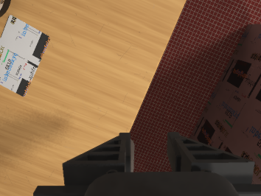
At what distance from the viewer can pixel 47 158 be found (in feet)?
1.161

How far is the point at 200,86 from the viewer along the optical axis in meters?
1.077

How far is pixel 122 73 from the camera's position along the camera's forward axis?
32.0cm

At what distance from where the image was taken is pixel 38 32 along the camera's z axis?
31.0 cm

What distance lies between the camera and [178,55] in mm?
1048

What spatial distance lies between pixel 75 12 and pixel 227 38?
858 mm

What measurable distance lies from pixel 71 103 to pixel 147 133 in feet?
2.738

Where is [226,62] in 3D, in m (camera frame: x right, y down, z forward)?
(0.385, -0.143, 1.048)

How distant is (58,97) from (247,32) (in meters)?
0.876

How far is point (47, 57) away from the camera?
0.318 meters

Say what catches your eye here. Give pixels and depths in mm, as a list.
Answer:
- card (18, 55): 318 mm

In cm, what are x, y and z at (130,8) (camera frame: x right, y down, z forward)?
(0.0, -10.3, 30.1)

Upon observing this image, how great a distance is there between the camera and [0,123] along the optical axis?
0.343 metres

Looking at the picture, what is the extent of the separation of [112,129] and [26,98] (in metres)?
0.119

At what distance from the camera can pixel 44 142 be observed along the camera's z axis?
348mm
